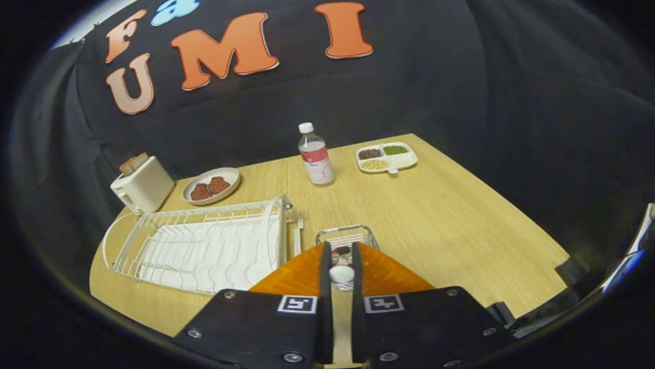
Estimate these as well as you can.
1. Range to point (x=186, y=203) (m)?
Looks like 0.491 m.
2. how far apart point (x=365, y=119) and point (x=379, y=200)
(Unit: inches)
~13.5 in
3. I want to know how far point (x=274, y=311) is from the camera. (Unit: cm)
Maybe 7.0 cm.
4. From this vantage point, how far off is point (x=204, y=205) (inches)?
The camera is 19.1 in from point (x=204, y=205).
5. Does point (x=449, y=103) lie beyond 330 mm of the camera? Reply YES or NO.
YES
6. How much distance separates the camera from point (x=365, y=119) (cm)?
Close to 65.2 cm.
